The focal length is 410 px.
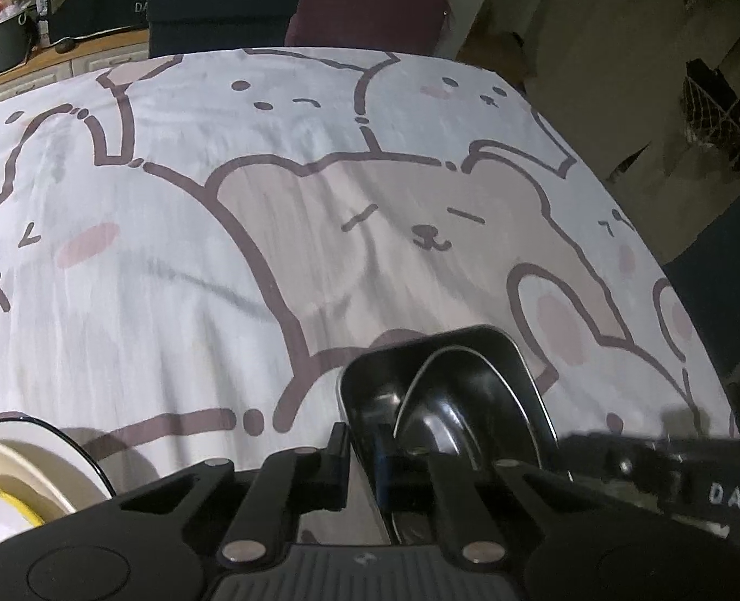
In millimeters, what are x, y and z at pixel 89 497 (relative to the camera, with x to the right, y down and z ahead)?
(-116, 78, 123)

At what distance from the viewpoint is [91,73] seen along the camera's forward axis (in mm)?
321

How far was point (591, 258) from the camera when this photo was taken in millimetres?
356

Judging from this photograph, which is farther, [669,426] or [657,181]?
[657,181]

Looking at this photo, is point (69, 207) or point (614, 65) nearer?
point (69, 207)

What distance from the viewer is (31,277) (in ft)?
0.65

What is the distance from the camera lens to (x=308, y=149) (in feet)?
1.06

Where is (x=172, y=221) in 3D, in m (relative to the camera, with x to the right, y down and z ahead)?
(-0.133, -0.056, 0.250)

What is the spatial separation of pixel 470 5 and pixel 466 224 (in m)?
2.22

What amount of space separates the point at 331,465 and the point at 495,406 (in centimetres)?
12.4

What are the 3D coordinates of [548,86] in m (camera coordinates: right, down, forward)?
(1.225, -1.506, 2.339)

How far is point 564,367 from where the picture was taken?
27.3 centimetres

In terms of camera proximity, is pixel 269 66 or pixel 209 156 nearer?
pixel 209 156

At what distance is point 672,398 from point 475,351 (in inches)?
10.05

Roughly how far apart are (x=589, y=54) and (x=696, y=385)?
2.58 meters

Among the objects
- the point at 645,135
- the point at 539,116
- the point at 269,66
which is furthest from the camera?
the point at 645,135

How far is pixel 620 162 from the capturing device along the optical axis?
2008mm

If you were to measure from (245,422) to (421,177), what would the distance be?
0.25 meters

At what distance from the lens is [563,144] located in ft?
1.56

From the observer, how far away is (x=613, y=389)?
0.912ft

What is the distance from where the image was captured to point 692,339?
351mm

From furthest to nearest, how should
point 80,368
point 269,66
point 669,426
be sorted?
point 269,66 > point 669,426 > point 80,368

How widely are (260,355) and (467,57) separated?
100.88 inches
